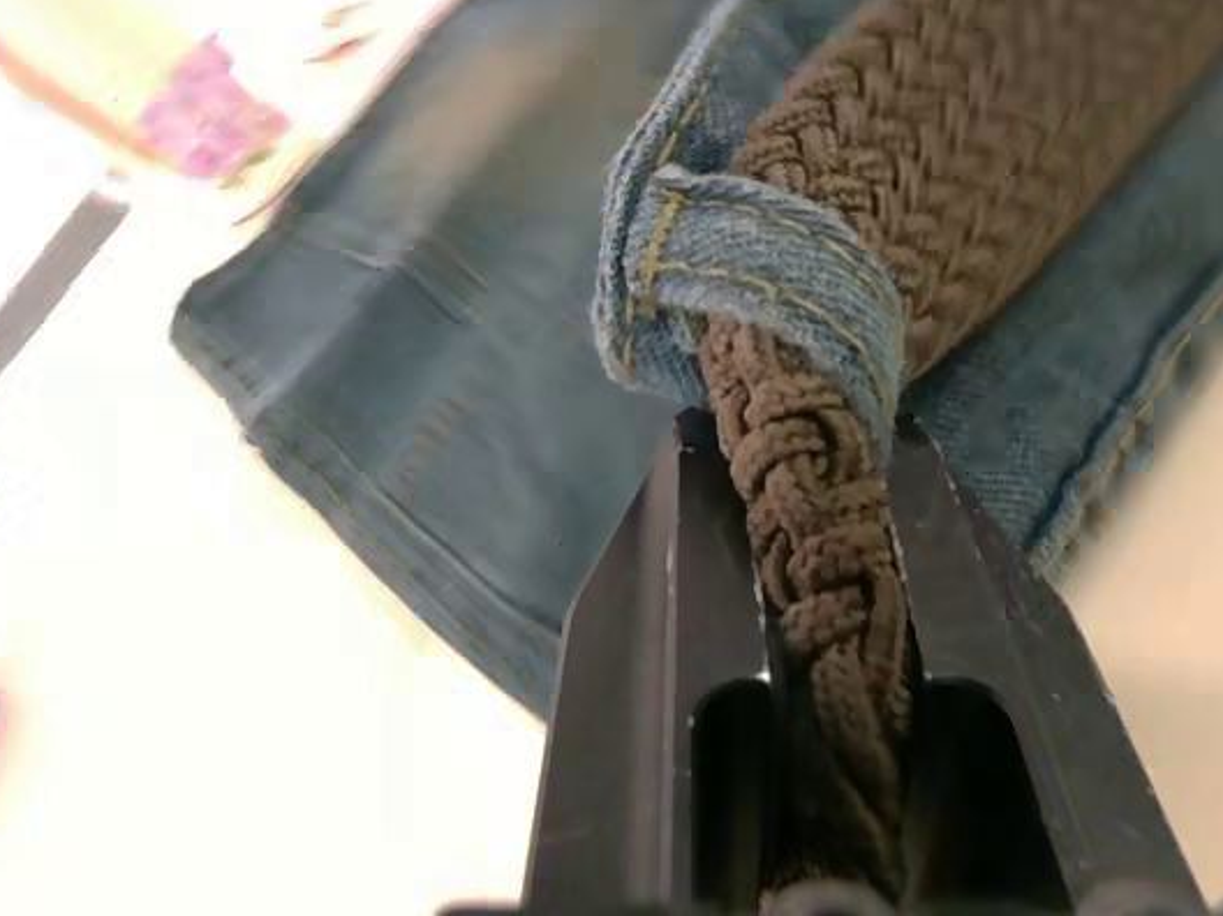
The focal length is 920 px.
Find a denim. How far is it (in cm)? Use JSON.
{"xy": [706, 244], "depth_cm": 8.1}
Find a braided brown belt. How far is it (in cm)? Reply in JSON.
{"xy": [995, 89], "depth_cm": 10.2}
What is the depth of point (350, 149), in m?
0.337
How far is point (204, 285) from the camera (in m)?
0.334
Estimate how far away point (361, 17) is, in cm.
50.9
